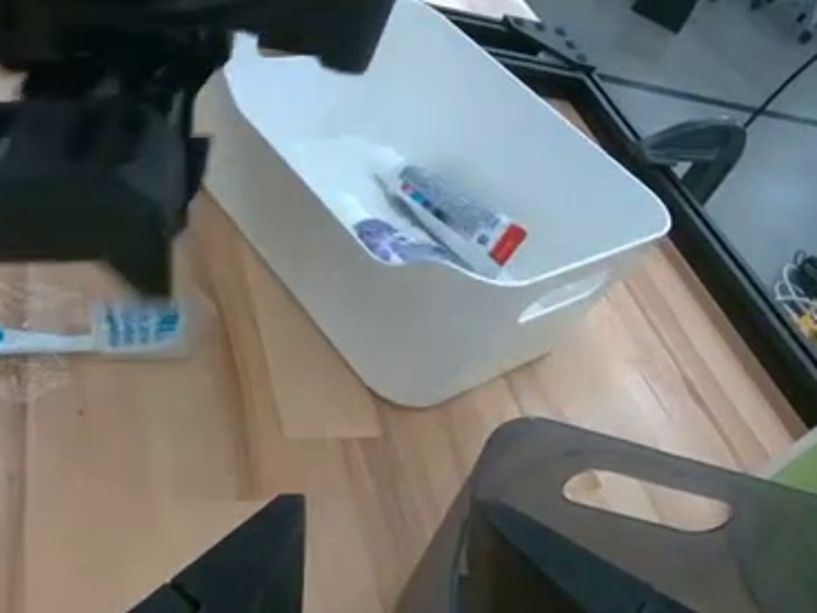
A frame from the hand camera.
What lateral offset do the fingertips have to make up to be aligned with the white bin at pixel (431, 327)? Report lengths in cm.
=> right: 2.5 centimeters
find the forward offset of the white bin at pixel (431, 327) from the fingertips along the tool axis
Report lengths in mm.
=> around 161 millimeters
